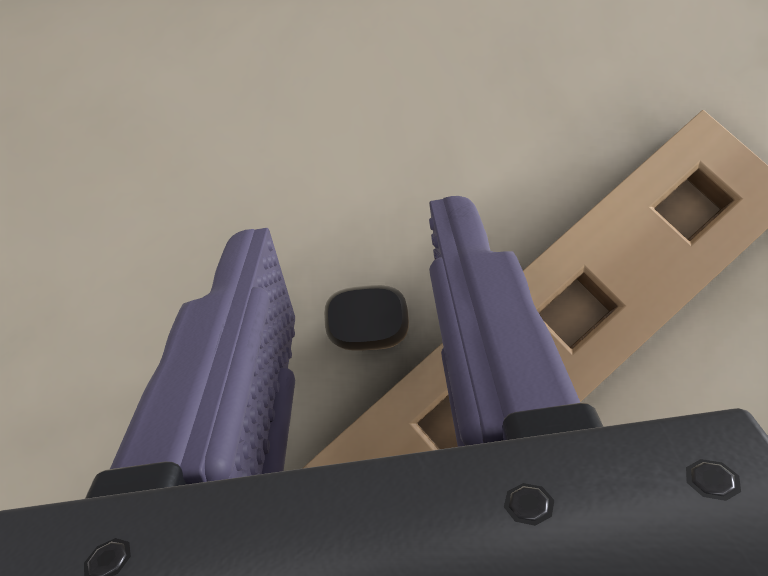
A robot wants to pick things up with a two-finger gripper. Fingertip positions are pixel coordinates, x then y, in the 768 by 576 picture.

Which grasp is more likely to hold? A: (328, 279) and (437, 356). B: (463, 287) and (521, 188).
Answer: A

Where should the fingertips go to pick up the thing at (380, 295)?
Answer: [[373, 266], [375, 389]]

